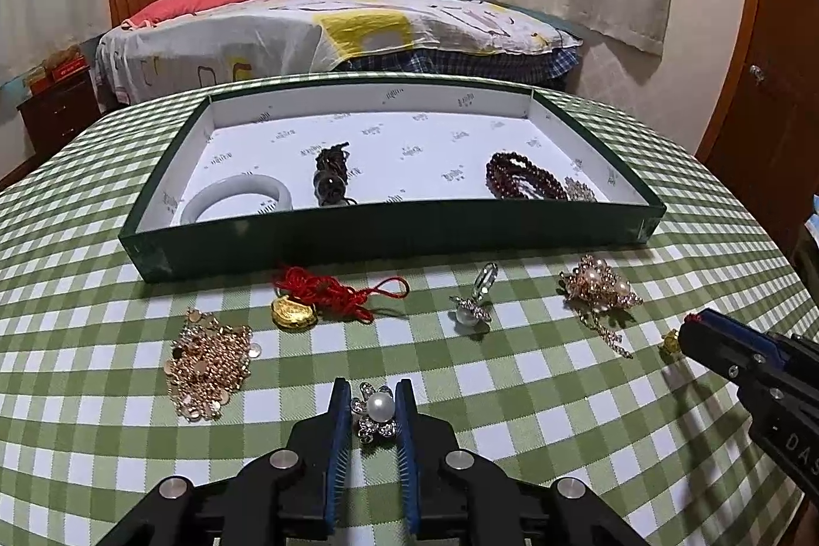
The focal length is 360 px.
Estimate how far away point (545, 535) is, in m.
0.06
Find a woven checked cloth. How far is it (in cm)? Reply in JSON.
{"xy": [91, 414], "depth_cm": 12.3}
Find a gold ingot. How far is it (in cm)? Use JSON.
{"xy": [293, 316], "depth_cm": 15.7}
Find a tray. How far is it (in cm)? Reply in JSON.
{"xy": [424, 138], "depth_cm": 28.0}
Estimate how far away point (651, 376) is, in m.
0.14
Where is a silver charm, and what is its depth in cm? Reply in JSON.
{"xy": [374, 411], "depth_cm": 12.4}
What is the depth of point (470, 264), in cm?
18.8
